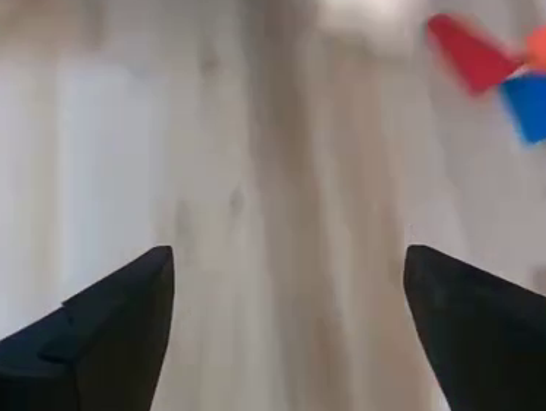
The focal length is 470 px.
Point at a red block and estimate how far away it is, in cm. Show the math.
Position in the image: (479, 60)
Edges: (431, 36), (503, 81)
Apparent size = √((503 - 431)² + (81 - 36)²) = 85 px
True size ≈ 5.4 cm
Distance from the camera = focal length · true size / apparent size = 470 · 5.4 / 85 = 29.9 cm
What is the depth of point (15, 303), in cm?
18.4
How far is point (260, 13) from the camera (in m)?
0.27
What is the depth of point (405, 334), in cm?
24.0
